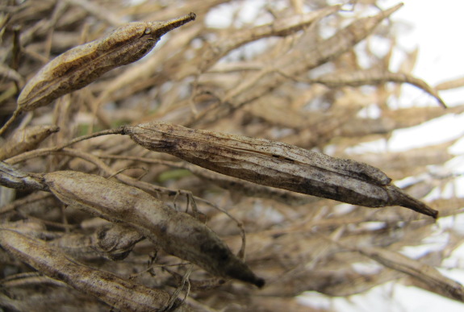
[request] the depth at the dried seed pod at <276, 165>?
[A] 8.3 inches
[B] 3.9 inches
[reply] B
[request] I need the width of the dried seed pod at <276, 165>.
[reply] 0.3 inches
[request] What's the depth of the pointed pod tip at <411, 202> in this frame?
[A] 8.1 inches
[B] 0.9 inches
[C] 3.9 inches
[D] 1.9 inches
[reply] C
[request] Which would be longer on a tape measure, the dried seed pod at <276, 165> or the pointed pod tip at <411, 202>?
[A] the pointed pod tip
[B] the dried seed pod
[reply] B
